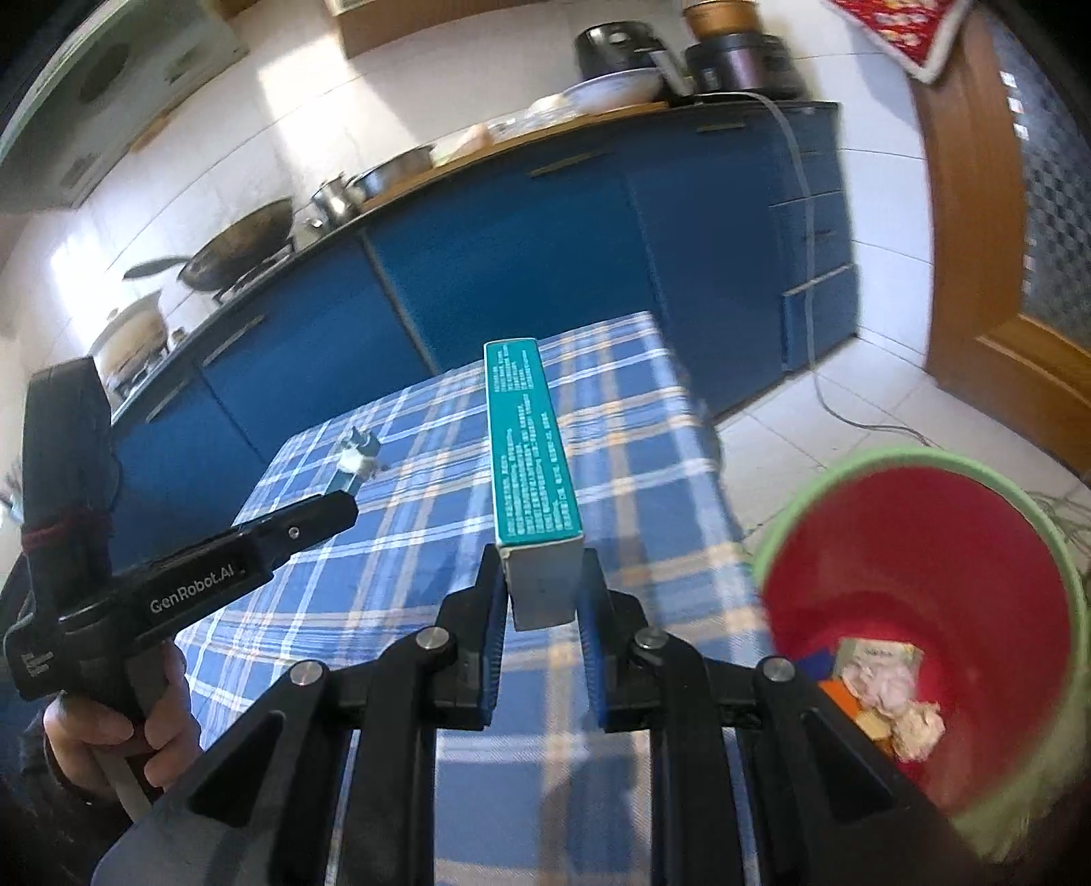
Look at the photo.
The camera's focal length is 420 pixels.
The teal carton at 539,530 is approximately 19 mm in width.
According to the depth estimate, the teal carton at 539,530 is 90 mm from the camera.
